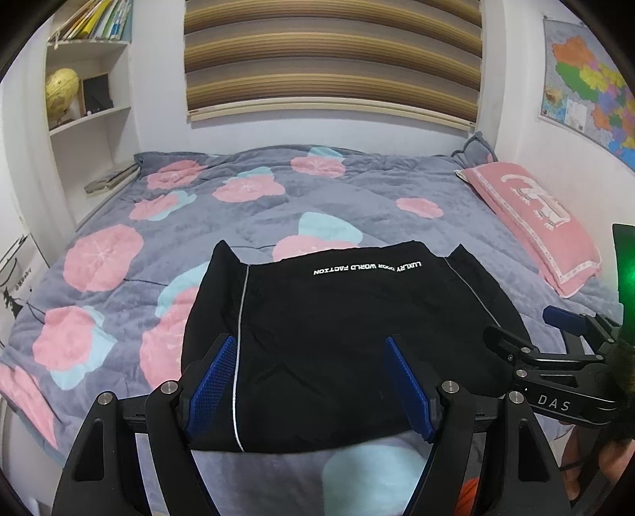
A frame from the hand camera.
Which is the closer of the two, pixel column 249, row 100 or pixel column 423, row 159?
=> pixel column 249, row 100
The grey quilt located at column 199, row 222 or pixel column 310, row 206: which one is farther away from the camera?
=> pixel column 310, row 206
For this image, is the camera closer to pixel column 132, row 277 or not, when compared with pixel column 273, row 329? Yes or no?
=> no
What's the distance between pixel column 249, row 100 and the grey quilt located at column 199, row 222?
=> 653 millimeters
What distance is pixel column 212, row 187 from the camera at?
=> 809 millimeters
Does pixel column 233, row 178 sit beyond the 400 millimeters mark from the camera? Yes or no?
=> yes
